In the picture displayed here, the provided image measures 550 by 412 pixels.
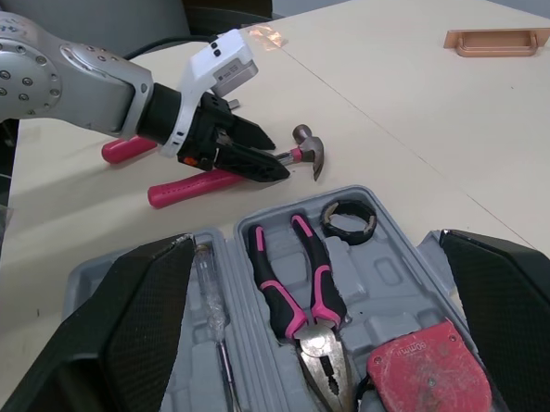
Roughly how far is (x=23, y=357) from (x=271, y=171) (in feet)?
0.764

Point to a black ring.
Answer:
[347, 219]

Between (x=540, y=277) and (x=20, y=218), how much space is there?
416 mm

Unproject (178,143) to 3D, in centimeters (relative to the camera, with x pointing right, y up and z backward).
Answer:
(-7.8, 5.1, -30.0)

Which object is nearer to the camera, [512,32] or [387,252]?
[387,252]

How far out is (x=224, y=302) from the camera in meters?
0.245

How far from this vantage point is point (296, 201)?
0.976 feet

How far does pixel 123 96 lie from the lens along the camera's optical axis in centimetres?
27.4

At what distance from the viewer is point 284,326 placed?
22.5 cm

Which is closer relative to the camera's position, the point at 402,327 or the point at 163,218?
the point at 402,327

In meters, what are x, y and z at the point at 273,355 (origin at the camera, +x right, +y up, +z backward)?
(-0.001, -0.088, -0.214)

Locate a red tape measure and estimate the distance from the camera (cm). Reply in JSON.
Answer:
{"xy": [428, 380], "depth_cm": 19.1}

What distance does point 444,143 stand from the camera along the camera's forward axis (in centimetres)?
36.4

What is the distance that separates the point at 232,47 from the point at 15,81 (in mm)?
148

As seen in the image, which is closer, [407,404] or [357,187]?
[407,404]

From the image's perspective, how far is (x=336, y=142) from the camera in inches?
15.14

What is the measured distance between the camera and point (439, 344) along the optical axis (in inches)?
8.00

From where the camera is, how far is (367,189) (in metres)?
0.298

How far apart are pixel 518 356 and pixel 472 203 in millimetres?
262
